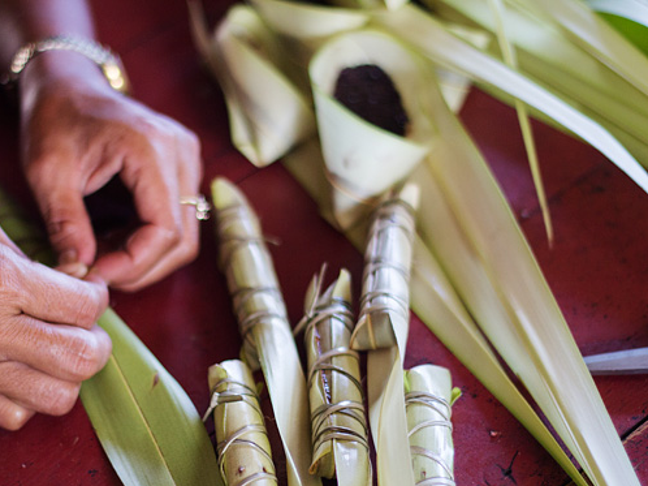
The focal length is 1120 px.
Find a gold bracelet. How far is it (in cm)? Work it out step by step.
Pixel: (78, 47)
Endpoints: (16, 54), (122, 64)
Apparent span = √((122 − 16)² + (64 − 54)²) = 106 px
True span ≈ 5.6 cm
Depth = focal length × true span / apparent span = 1120 × 5.6 / 106 = 59.2 cm
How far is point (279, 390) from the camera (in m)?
0.47
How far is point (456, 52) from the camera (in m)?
0.54
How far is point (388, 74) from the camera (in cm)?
56.5
